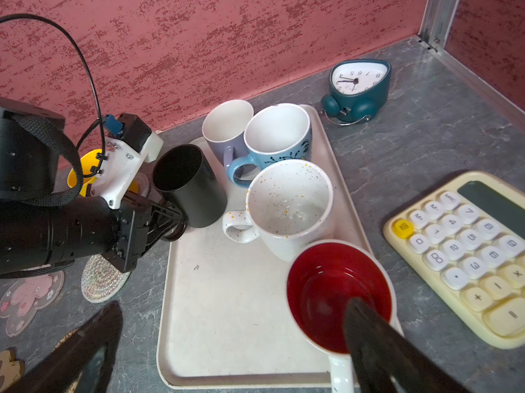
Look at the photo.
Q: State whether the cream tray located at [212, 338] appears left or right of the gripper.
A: The answer is left.
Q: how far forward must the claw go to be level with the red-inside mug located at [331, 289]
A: 11.3 cm along the approach axis.
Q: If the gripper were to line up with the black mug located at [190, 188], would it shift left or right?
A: From what I can see, left.
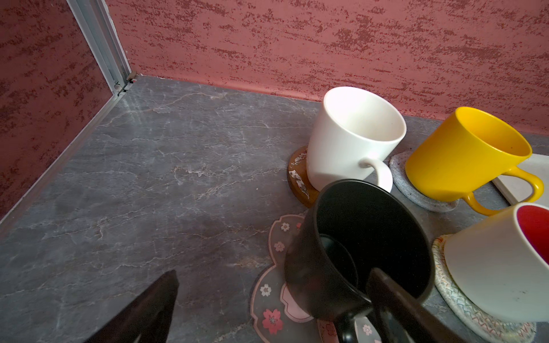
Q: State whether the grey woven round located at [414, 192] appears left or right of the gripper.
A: The answer is right.
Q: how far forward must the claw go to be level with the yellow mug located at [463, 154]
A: 14.2 cm along the approach axis.
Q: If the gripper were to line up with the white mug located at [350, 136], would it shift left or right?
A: From what I can see, right.
